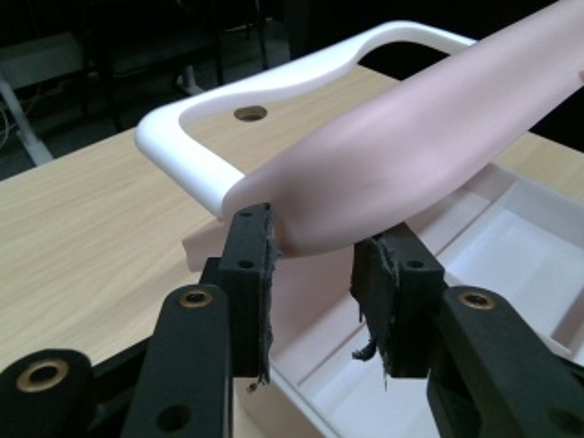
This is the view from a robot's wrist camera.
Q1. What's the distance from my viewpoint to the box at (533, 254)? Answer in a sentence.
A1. The range from the camera to the box at (533, 254) is 10.1 inches.

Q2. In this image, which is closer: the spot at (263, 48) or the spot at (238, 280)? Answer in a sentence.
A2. Between the spot at (263, 48) and the spot at (238, 280), the lens is nearest to the spot at (238, 280).

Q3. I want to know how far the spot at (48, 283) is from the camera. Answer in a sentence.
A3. The spot at (48, 283) sits 14.3 inches from the camera.

